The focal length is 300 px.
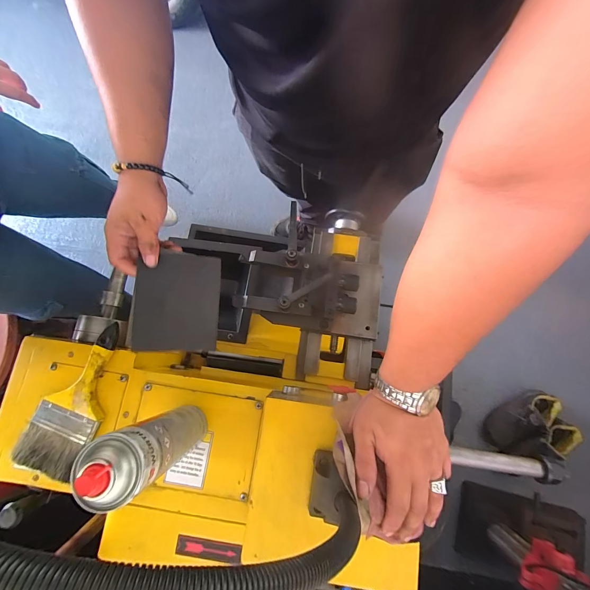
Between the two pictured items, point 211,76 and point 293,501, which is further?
point 211,76

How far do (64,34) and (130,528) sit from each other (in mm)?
2531

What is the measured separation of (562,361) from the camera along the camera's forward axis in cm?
130.6

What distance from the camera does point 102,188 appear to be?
77.8 cm

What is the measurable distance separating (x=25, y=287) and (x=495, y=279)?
2.711ft

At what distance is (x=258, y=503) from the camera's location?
13.73 inches

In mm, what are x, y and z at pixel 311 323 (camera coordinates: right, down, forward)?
(31, 54, 570)

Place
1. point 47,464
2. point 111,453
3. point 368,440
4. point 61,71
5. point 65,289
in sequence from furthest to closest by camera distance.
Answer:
point 61,71
point 65,289
point 47,464
point 368,440
point 111,453

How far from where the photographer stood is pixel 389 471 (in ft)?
1.010

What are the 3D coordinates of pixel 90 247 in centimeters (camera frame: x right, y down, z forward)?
(-90.7, -21.2, 132.6)

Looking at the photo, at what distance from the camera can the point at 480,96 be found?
7.20 inches

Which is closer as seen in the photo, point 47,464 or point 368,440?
point 368,440

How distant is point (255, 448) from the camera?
1.482ft

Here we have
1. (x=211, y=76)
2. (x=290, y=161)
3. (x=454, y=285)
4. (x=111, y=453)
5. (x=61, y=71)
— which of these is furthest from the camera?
(x=61, y=71)

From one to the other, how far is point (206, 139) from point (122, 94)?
46.98 inches

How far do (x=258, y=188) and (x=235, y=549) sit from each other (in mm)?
1266

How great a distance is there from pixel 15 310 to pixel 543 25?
2.925ft

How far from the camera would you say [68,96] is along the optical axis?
4.976 ft

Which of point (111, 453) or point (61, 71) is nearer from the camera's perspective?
point (111, 453)

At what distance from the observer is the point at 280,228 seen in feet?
4.306

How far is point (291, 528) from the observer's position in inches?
13.51

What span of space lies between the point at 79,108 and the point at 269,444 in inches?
76.20

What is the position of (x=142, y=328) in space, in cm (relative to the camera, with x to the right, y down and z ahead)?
(-19.2, 4.2, 37.7)
